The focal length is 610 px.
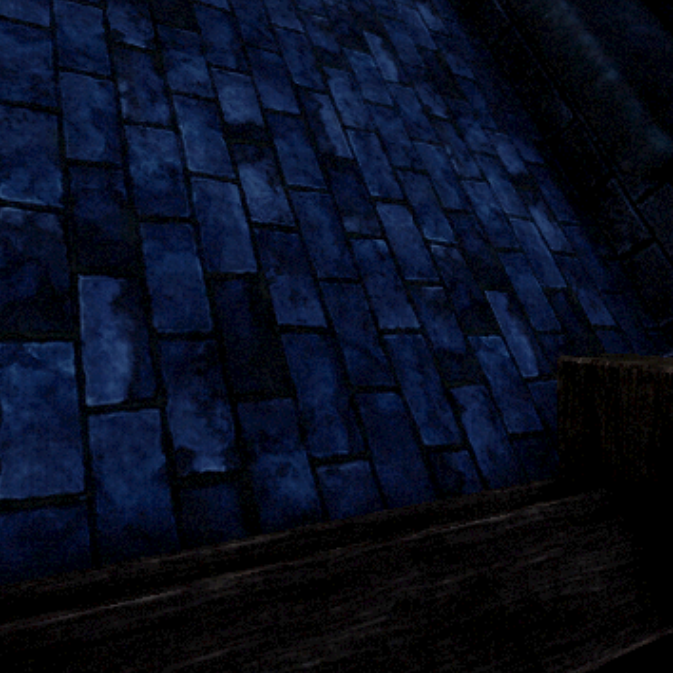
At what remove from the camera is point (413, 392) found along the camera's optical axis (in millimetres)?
1932

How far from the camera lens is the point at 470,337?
2.20 meters

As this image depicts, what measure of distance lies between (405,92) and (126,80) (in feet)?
4.67

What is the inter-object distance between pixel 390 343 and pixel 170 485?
0.86m

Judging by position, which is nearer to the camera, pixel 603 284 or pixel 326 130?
pixel 326 130

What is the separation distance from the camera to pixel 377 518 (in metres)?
1.57

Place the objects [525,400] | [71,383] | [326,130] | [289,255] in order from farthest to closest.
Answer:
1. [326,130]
2. [525,400]
3. [289,255]
4. [71,383]

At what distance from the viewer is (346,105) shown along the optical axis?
2.50 metres

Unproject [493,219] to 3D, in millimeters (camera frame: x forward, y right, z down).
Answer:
(2658, 665, -514)

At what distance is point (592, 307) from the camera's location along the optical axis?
8.94ft

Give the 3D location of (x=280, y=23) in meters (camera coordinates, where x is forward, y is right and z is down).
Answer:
(2.54, -0.25, -1.40)

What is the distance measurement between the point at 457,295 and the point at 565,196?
1229 millimetres

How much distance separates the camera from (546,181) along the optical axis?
10.2ft

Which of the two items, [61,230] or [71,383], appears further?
[61,230]

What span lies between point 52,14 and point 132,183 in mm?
735

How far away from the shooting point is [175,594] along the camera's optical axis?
108cm

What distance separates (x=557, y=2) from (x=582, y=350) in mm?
1698

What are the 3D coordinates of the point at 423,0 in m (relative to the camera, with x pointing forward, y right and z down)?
(3.46, 0.52, -2.00)

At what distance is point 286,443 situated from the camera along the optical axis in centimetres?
161

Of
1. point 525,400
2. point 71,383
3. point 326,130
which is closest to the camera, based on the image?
point 71,383

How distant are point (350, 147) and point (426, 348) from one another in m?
0.88

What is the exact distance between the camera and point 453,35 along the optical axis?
343 cm

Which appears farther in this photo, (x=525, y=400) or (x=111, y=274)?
(x=525, y=400)
